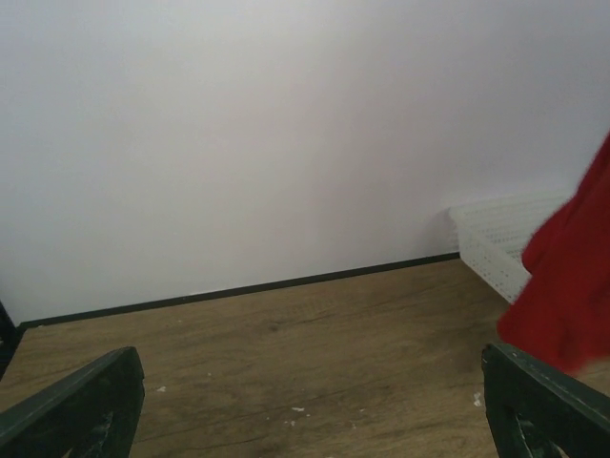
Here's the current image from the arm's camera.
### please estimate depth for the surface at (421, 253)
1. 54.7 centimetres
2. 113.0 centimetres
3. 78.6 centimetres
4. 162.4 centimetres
3

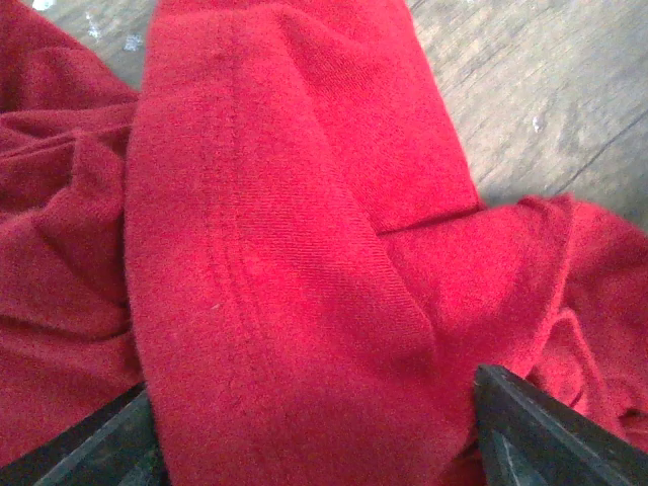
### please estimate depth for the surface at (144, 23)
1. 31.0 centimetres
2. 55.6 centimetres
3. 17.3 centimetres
3

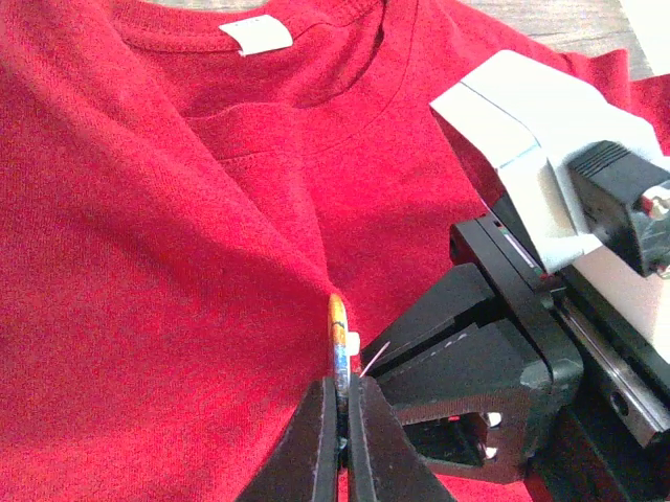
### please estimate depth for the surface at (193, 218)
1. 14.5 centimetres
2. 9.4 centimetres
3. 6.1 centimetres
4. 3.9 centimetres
1

